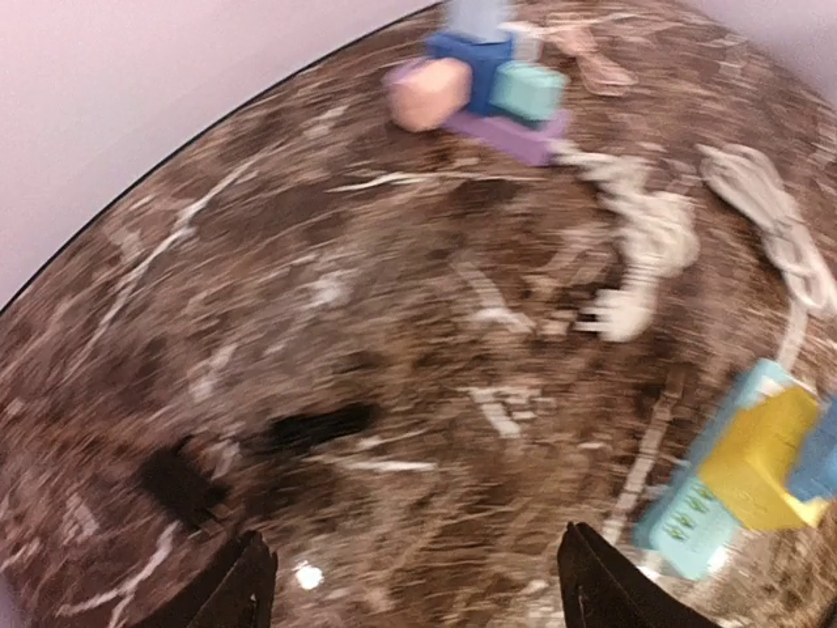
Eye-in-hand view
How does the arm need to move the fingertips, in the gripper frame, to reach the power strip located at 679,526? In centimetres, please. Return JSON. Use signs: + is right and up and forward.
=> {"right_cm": 15.4, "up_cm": -10.8, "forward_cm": 7.8}
